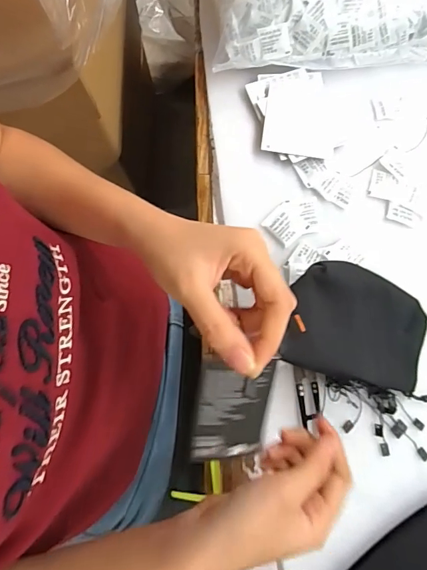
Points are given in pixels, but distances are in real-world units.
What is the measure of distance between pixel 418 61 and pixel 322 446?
488 millimetres

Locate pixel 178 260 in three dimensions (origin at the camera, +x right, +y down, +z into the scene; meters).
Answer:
(-0.020, -0.021, 0.250)

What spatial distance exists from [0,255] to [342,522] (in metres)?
0.372

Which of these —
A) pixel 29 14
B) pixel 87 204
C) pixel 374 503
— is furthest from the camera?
pixel 374 503

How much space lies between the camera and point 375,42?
0.445 metres

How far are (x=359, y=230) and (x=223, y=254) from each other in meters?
0.273

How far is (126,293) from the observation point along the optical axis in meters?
0.370

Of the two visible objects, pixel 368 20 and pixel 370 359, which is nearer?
pixel 370 359

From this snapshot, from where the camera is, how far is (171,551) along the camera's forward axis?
32.6cm

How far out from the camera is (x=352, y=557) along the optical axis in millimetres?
418

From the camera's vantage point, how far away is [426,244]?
0.454m

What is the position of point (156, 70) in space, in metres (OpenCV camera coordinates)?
(-0.187, -0.716, 1.157)

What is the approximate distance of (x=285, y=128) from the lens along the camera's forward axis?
46.0 cm

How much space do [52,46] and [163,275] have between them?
309mm

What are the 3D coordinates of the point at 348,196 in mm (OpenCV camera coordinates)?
(169, -116, 460)

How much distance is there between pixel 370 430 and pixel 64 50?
1.669 ft

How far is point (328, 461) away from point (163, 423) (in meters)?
0.194

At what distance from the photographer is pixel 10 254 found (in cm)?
24.8

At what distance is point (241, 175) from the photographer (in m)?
0.468

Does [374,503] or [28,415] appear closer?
[28,415]

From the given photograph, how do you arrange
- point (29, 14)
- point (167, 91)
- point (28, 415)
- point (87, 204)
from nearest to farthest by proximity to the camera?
point (28, 415) → point (87, 204) → point (29, 14) → point (167, 91)

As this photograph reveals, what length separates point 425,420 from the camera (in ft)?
1.421

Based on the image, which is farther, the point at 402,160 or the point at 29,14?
the point at 402,160
